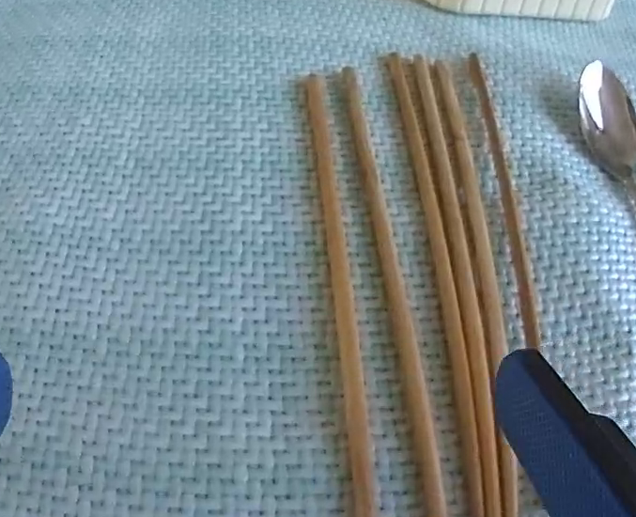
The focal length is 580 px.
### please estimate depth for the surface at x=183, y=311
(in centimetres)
19.6

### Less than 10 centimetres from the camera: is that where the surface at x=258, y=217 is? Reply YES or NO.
NO

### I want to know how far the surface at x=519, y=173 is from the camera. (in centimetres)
25.5

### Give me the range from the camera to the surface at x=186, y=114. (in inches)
10.0

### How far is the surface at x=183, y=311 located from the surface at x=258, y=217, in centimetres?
5.0

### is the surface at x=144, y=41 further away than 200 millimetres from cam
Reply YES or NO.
YES

